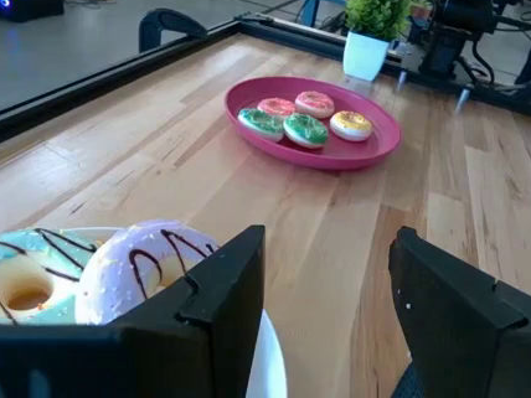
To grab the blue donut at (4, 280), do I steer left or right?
Left for the blue donut at (4, 280).
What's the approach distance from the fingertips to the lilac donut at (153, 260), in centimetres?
Looks like 2.9 cm.
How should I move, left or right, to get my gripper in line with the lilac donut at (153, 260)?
Going by the photo, left.
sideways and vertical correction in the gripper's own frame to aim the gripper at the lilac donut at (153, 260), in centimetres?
It's 6.3 cm left and 2.2 cm down in the gripper's frame.
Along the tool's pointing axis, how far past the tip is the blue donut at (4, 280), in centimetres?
4.0 cm.
